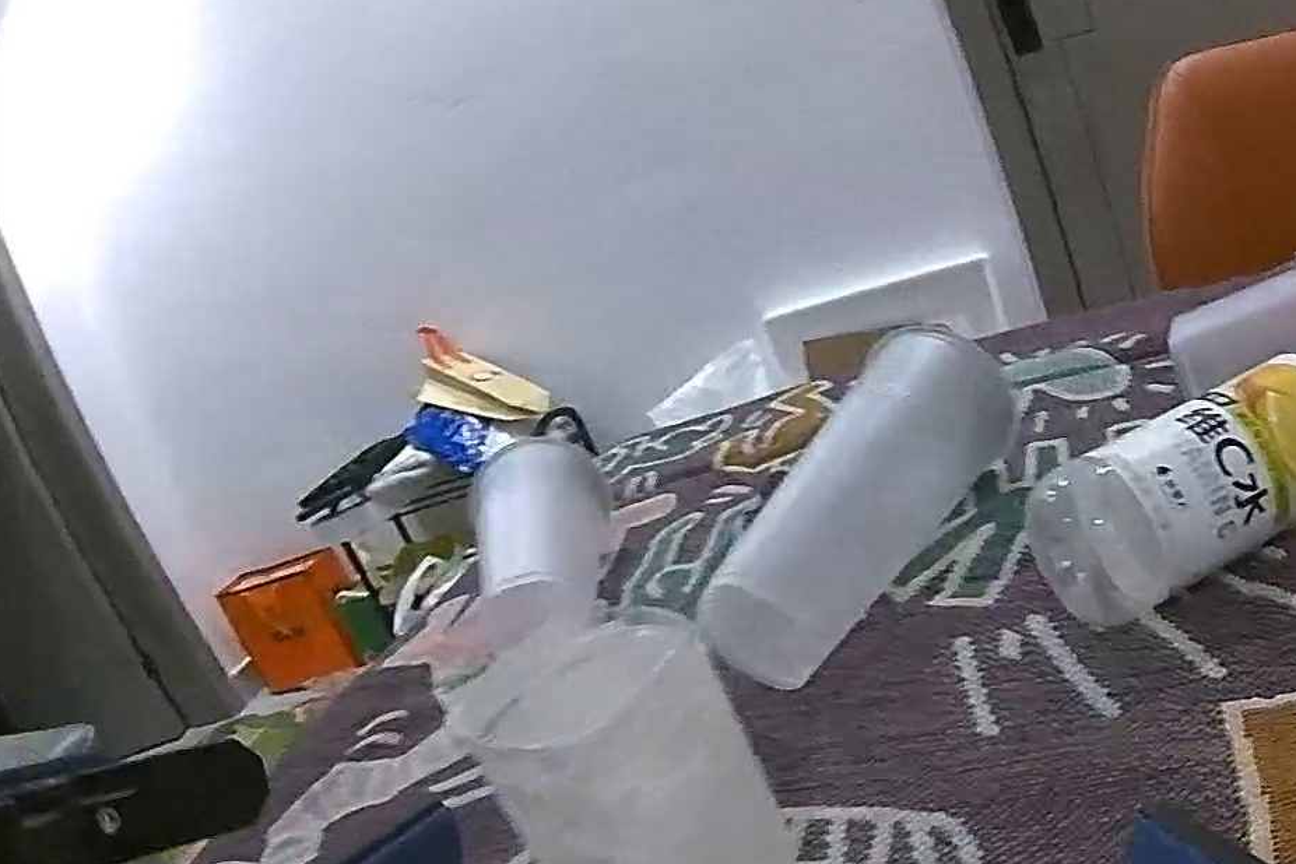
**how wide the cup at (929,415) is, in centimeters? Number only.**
6.3

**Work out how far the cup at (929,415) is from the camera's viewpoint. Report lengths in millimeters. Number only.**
465

